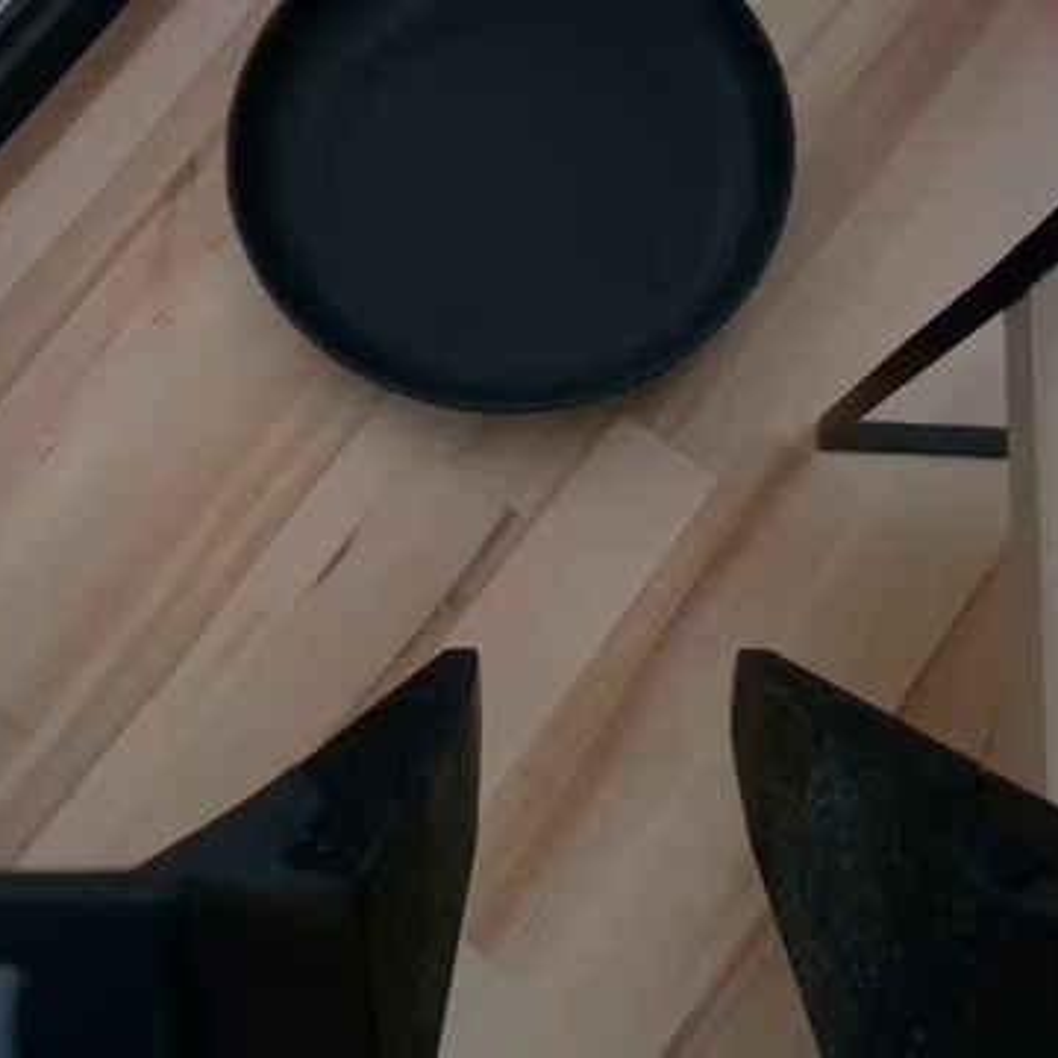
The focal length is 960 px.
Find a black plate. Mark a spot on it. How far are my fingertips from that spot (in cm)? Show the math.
Where the fingertips would meet: at (622, 705), depth: about 11.0 cm
Black plate: at (512, 157), depth: about 34.9 cm
Ahead = object depth - fingertip depth = 34.9 - 11.0 = 23.9 cm
Right of the fingertips: about -1.8 cm
Down from the fingertips: about -15.9 cm
Distance = sqrt(ahead^2 + right^2 + down^2) = sqrt(23.9^2 + (-1.8)^2 + (-15.9)^2) = 28.8 cm
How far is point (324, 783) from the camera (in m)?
0.072
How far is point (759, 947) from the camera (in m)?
0.312
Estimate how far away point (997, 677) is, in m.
0.325
